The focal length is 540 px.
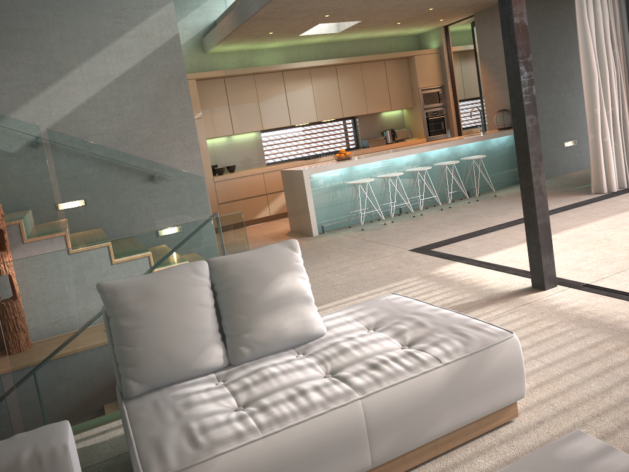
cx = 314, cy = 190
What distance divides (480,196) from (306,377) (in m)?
6.62

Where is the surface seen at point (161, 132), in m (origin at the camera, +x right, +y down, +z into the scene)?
(-1.79, -0.68, 6.36)

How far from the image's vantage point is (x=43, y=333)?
2.79 metres

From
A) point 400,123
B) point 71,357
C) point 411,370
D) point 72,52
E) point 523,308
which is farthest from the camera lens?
point 400,123

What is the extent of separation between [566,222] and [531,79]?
8.83 feet

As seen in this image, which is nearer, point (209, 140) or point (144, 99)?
point (144, 99)

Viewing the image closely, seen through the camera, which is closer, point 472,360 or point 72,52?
point 472,360

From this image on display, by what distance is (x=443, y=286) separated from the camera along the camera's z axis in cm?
434

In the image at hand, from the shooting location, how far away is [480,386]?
7.26ft

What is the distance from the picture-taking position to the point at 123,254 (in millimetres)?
2942

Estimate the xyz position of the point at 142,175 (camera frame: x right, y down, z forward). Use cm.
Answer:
(-159, -14, 501)

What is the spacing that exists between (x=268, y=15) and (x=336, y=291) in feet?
13.2

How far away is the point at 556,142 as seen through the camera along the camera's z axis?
904 cm

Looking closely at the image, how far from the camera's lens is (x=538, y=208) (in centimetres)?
382

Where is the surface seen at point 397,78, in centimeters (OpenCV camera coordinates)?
(159, -214, 1037)

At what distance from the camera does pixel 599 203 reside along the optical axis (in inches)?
257

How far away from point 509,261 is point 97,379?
3.45 meters

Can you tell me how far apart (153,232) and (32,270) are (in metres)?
0.62

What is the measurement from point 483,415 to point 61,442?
1.59 metres

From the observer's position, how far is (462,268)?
15.5 feet

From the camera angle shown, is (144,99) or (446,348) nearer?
(446,348)

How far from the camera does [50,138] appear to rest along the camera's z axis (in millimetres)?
4684

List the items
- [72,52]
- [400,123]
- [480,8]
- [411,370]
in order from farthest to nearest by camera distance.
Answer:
[400,123], [480,8], [72,52], [411,370]
